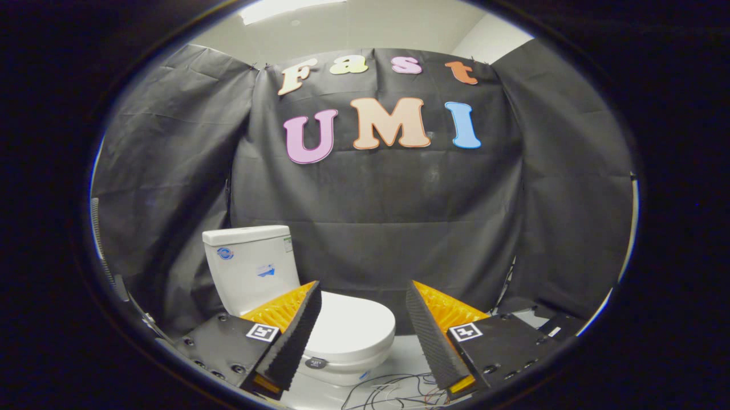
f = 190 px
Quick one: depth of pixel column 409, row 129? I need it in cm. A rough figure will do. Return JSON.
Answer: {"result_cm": 76}
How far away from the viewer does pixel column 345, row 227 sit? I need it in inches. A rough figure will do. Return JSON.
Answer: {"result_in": 33}
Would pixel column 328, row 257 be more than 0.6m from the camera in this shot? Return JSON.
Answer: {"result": true}
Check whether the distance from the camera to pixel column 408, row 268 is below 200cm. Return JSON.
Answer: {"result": true}
